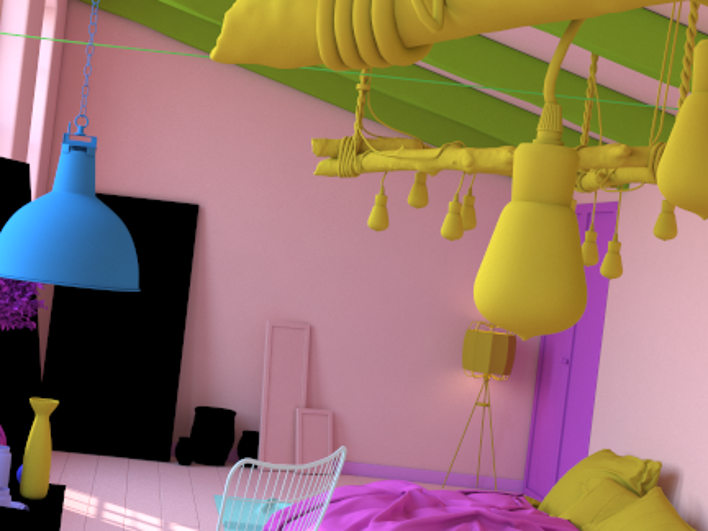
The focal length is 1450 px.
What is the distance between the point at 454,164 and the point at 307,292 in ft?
21.0

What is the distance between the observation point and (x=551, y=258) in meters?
1.29

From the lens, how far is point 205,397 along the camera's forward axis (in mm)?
12639

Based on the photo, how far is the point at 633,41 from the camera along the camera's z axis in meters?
7.22

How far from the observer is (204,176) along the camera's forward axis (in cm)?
1260

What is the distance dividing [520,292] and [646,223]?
965 centimetres

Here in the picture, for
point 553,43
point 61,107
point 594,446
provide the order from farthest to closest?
point 61,107
point 594,446
point 553,43

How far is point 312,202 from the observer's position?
12.7 meters

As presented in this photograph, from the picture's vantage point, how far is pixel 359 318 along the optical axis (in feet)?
42.1

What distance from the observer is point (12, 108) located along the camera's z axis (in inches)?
357

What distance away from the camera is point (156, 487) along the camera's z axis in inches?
429

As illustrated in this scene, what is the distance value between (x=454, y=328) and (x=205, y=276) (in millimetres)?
2254

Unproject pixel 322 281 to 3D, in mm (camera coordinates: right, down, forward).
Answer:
(-285, 137, 12769)

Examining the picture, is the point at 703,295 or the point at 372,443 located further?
the point at 372,443

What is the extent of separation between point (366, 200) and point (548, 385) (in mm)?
2253

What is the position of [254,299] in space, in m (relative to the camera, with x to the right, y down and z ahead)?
(-0.87, 0.29, 12.69)

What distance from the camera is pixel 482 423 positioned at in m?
12.8

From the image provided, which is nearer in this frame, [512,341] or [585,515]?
[585,515]

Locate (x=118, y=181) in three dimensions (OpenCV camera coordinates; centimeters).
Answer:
(-204, -73, 1249)

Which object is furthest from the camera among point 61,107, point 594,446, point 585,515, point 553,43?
point 61,107

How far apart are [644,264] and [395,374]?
9.77ft

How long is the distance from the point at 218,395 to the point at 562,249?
37.7 ft

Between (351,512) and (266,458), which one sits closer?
(351,512)
